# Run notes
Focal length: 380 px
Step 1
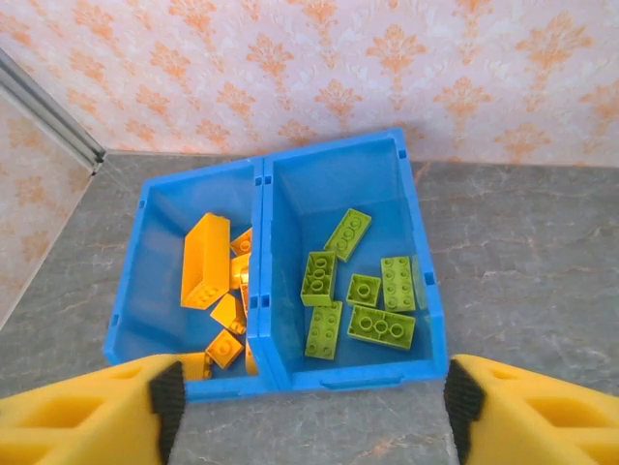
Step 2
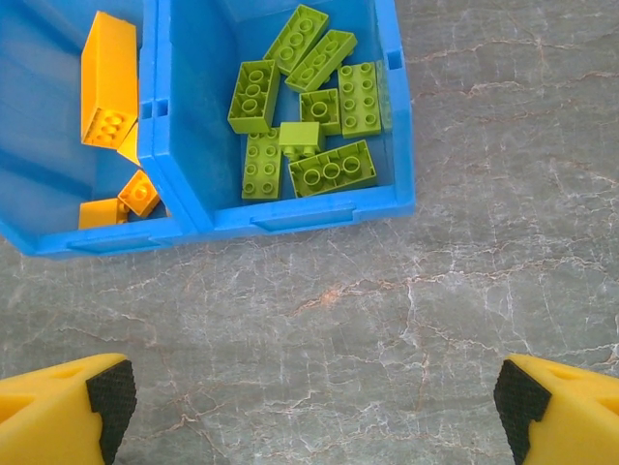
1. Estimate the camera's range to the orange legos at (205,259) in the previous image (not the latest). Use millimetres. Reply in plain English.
The picture puts the orange legos at (205,259) in the previous image (not the latest) at a depth of 427 millimetres.
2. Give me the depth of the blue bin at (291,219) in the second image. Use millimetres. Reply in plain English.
The distance from the camera to the blue bin at (291,219) in the second image comes out to 267 millimetres.
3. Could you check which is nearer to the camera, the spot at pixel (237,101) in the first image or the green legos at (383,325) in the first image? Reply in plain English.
Of the spot at pixel (237,101) in the first image and the green legos at (383,325) in the first image, the lower depth value goes to the green legos at (383,325) in the first image.
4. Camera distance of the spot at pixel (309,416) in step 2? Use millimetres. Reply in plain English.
The spot at pixel (309,416) in step 2 appears at a camera distance of 282 millimetres.
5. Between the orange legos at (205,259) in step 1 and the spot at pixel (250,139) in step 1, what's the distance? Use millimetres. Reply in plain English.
Between the orange legos at (205,259) in step 1 and the spot at pixel (250,139) in step 1, the distance is 226 millimetres.
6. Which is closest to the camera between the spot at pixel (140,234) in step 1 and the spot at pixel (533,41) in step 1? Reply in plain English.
Of the spot at pixel (140,234) in step 1 and the spot at pixel (533,41) in step 1, nearest the camera position is the spot at pixel (533,41) in step 1.
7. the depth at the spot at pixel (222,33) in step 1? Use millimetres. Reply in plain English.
The camera is separated from the spot at pixel (222,33) in step 1 by 423 millimetres.
